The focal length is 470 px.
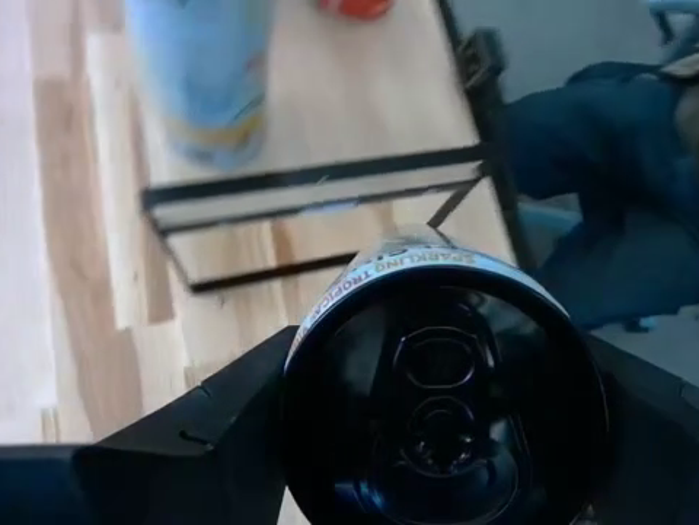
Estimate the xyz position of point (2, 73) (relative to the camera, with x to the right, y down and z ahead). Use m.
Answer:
(-0.297, -0.162, 0.426)

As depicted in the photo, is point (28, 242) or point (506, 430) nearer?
point (506, 430)

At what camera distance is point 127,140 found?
0.429 m

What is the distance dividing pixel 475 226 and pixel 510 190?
6.3 centimetres

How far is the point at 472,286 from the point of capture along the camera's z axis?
0.245 ft

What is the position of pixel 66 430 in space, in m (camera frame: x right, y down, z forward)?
(-0.208, 0.124, 0.360)

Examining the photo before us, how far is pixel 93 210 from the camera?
1.337 feet

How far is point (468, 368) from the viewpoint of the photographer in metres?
0.076

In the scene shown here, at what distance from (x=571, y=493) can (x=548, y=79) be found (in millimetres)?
1816

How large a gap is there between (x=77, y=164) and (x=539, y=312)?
439mm

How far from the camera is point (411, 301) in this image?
76 mm

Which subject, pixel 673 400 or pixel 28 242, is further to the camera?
pixel 28 242

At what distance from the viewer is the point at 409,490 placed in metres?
0.077

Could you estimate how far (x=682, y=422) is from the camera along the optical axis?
59 mm

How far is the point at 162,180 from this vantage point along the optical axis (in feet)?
0.895

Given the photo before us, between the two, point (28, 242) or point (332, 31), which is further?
point (28, 242)

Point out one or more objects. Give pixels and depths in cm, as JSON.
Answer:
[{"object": "pale blue can", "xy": [200, 73], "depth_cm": 19.7}]

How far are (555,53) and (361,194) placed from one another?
173.0 centimetres
